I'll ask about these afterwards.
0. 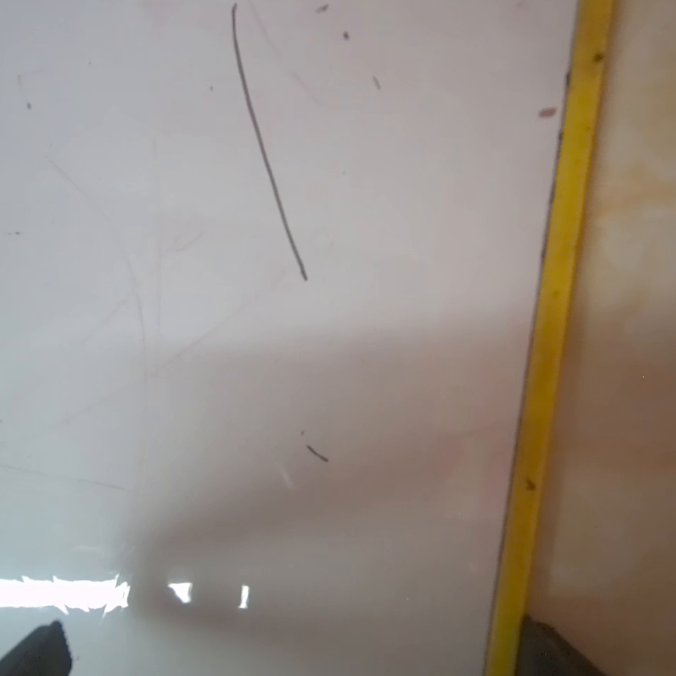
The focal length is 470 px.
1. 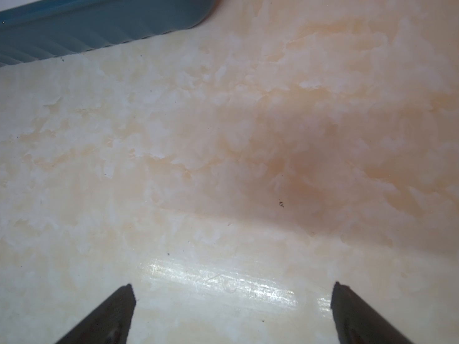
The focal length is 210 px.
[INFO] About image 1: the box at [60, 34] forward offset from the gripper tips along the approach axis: 165 millimetres.
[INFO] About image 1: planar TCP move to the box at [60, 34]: Left: 157 millimetres / up: 116 millimetres.
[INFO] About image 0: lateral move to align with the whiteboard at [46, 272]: Left: 60 millimetres.
